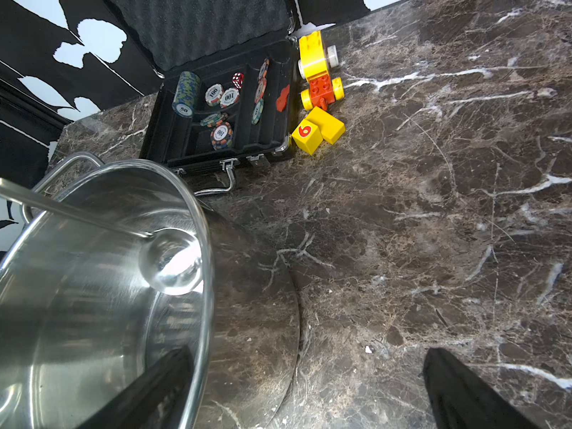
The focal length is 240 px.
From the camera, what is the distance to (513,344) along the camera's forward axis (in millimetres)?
195

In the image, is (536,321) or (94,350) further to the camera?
(94,350)

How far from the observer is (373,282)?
10.21 inches

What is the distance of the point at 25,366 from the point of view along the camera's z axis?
0.25m

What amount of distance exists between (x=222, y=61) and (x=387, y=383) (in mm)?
505

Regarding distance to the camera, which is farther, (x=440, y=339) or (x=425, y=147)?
(x=425, y=147)

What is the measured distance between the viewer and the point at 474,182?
249mm

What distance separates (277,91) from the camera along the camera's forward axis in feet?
1.30

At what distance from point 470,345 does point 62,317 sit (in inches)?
16.32

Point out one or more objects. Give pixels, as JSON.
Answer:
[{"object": "spoon", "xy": [171, 260]}]

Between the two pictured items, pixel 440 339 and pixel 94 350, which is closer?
pixel 440 339

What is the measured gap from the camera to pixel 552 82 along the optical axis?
25.0cm

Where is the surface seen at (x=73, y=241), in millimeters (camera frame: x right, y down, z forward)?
(-217, 26, 266)

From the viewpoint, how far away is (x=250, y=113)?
1.338 ft

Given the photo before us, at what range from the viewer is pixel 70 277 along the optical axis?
0.907ft

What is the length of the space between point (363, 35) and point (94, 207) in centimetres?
42.9

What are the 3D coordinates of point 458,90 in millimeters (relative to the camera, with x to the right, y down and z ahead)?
(219, -146, 290)

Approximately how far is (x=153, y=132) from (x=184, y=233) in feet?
0.86
